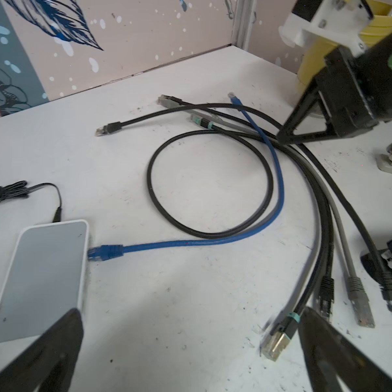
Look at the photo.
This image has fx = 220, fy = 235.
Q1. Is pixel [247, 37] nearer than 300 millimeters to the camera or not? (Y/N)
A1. N

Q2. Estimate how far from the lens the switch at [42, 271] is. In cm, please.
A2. about 20.3 centimeters

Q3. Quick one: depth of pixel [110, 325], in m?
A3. about 0.201 meters

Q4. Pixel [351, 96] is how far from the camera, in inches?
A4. about 7.2 inches

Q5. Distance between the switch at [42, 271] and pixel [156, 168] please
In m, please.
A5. about 0.180 meters

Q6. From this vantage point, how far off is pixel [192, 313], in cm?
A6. about 21.2 centimeters

